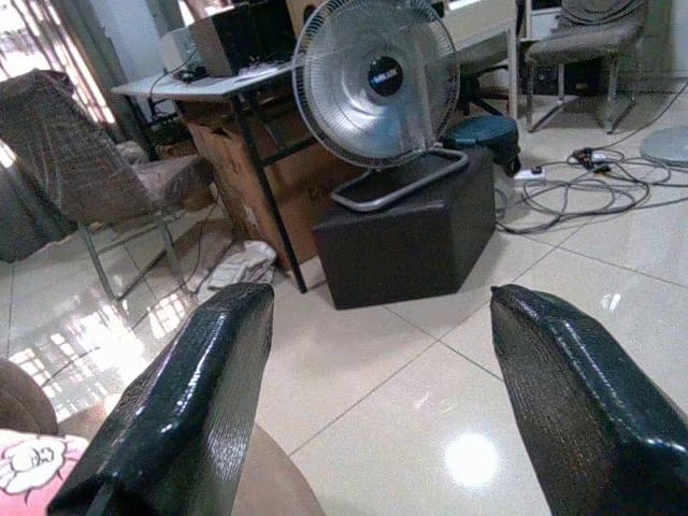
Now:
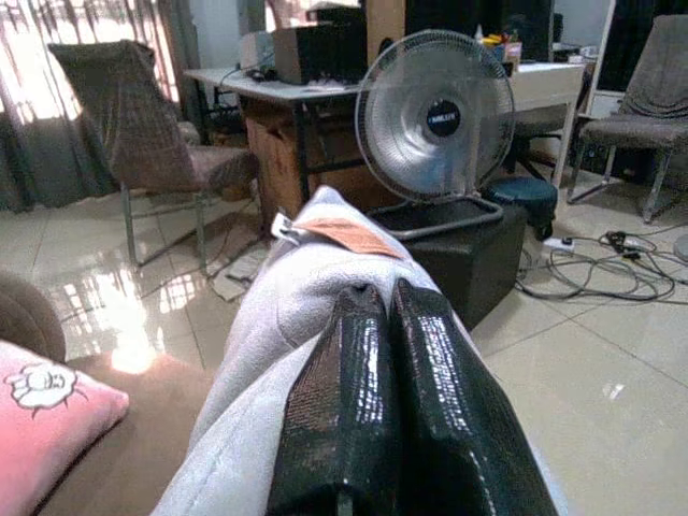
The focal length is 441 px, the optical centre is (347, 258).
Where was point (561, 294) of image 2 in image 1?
[542, 224]
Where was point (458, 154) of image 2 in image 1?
[409, 108]
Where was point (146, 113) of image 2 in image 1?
[79, 143]
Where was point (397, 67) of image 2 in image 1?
[325, 33]
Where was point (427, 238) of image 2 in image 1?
[398, 202]
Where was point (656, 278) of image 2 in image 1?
[630, 186]
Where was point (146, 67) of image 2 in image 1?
[64, 94]
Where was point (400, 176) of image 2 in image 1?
[356, 146]
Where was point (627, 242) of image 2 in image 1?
[594, 157]
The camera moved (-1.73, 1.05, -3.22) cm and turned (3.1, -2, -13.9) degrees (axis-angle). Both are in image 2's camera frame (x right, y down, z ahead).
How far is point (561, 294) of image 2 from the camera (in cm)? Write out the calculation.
Same point in image 1: (542, 224)
Lens distortion: small
Corrected for the turn = (542, 224) rotated by (-3.1, 2, 13.9) degrees = (560, 298)
Parallax in y = 298 − 294 = 4 px, too small to triangulate
Estimated depth ≈ 142.1 cm
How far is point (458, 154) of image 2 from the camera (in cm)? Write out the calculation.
Same point in image 1: (409, 108)
Lens distortion: small
Corrected for the turn = (409, 108) rotated by (-3.1, 2, 13.9) degrees = (455, 154)
Parallax in x = 455 − 458 = -3 px, too small to triangulate
Estimated depth ≈ 119.0 cm
